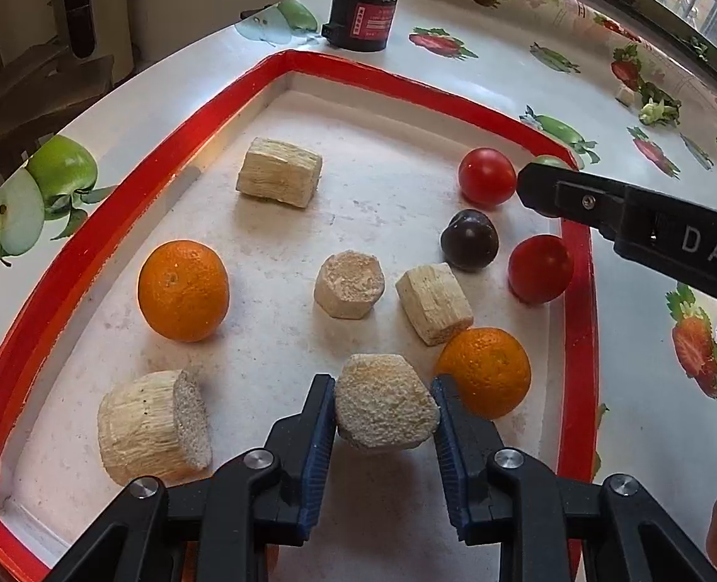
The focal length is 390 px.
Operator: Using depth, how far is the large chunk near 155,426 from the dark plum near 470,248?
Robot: Just about 5.4 inches.
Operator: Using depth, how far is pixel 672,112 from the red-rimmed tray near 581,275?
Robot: Just about 19.4 inches.
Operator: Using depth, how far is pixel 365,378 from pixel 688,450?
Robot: Just about 7.7 inches.
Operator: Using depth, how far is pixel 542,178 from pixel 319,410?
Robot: Just about 4.5 inches.
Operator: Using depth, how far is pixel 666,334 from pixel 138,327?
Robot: Just about 11.1 inches.
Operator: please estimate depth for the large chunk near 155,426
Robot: Maybe 3.5 inches.
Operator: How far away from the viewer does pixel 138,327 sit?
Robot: Somewhere near 5.4 inches.
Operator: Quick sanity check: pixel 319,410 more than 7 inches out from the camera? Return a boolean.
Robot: false
